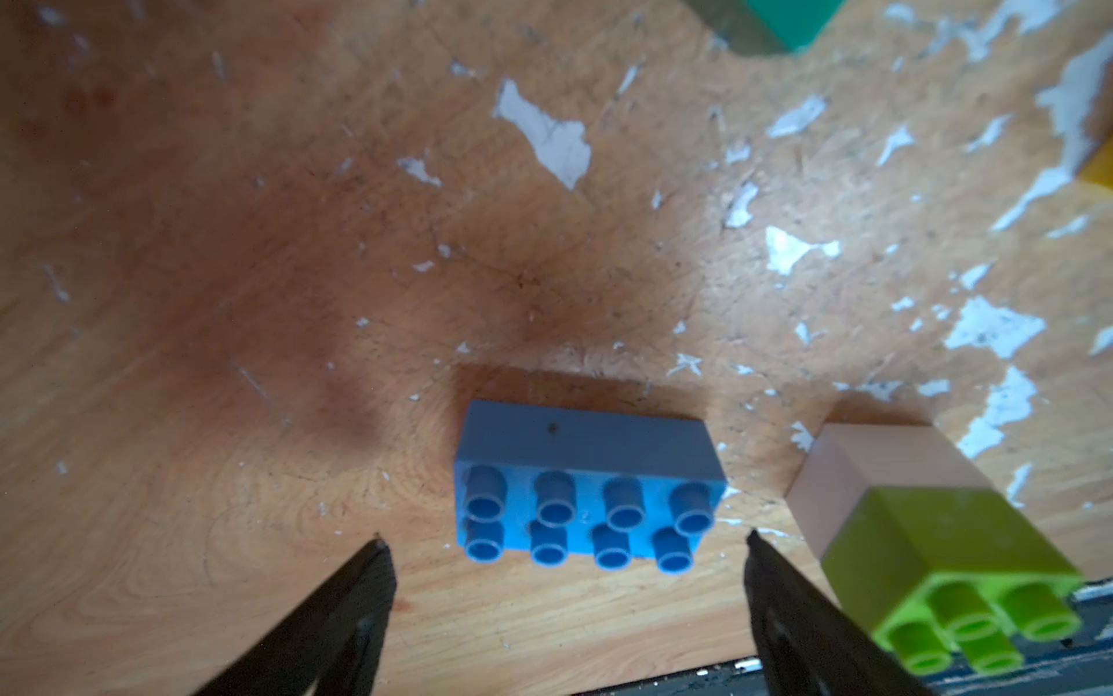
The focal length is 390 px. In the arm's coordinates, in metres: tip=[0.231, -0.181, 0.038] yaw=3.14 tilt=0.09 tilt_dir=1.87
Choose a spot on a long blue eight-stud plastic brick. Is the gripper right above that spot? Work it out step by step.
Long blue eight-stud plastic brick: at (586, 482)
Going straight down, the gripper lands at: (563, 546)
Error right in the picture ~ 0.006 m
Error up in the picture ~ 0.018 m
Picture right, in the arm's axes = (cos(yaw), sin(yaw)) = (cos(3.14), sin(3.14)) = (-1.000, 0.002)
Picture up, in the arm's axes = (-sin(yaw), cos(yaw)) = (-0.002, -1.000)
Move = error right * picture right + error up * picture up = 0.006 * (-1.000, 0.002) + 0.018 * (-0.002, -1.000) = (-0.006, -0.018) m
Target = tip + move = (0.231, -0.181) + (-0.006, -0.018) = (0.225, -0.199) m
Length of the move = sqrt((-0.006)**2 + (-0.018)**2) = 0.019 m
Lined up (within 0.02 m)? 0.019 < 0.02, so yes
